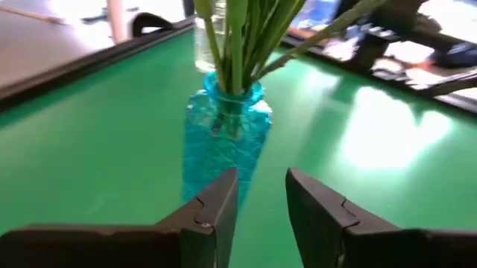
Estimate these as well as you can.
Operator: need to line up on the blue vase at pixel column 224, row 138, how much each way
(Unit: centimeters)
Robot: 2.0 left, 0.3 up
Operator: Depth of the blue vase at pixel column 224, row 138 from the viewer (centimeters)? Number only.
Robot: 15.0
